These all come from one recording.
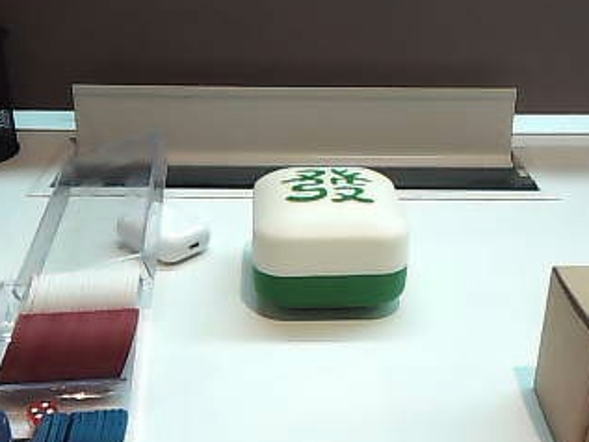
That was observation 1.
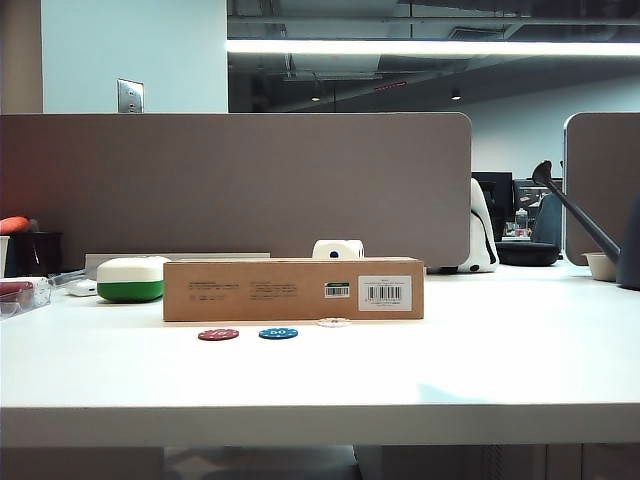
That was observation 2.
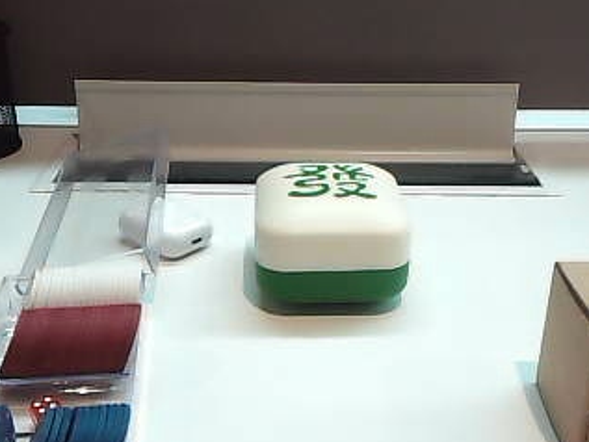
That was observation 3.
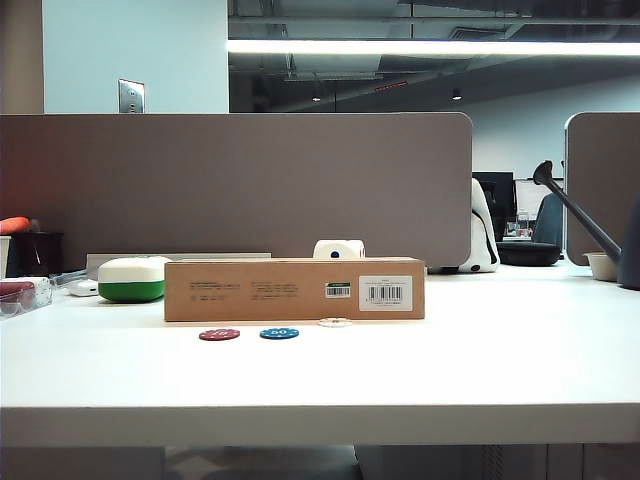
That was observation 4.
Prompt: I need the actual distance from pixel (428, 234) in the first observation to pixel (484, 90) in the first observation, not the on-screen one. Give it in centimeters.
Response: That's roughly 19.2 cm.

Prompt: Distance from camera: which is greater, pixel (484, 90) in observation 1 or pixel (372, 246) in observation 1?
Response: It would be pixel (484, 90) in observation 1.

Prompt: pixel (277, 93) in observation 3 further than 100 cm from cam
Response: nope

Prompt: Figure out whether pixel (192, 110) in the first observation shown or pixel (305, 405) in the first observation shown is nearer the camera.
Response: It's pixel (305, 405) in the first observation shown.

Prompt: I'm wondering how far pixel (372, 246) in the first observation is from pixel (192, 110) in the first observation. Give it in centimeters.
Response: It comes to 31.3 cm.

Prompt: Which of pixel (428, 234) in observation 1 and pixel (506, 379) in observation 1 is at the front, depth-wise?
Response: I'd say pixel (506, 379) in observation 1.

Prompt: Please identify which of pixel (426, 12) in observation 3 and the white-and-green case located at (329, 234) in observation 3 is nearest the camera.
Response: The white-and-green case located at (329, 234) in observation 3, it seems.

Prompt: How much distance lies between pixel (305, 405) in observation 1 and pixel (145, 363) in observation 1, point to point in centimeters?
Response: I'd say 9.0 cm.

